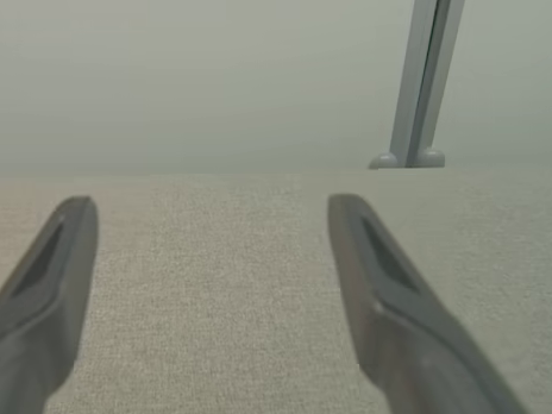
(1) If I drew a straight line from the surface at (482, 81) to the surface at (470, 150), how long would it be?
Solution: 0.107 m
(2) Along the viewing direction, how far away is the surface at (433, 375)?
Solution: 0.072 m
(3) Is the surface at (482, 81) less than 0.6 m away from where the picture was taken?
Solution: No
(4) Is distance camera to the surface at (518, 292) smaller than 0.1 m?
Solution: No
(5) How much farther than the surface at (195, 275) is the surface at (549, 211) from the camera?
Solution: 0.098 m
(6) What's the z-distance of the surface at (470, 150) from the camera?
Solution: 0.880 m
(7) How far apart are the surface at (549, 211) and the surface at (195, 275) in real space, point to point?
Solution: 0.276 m
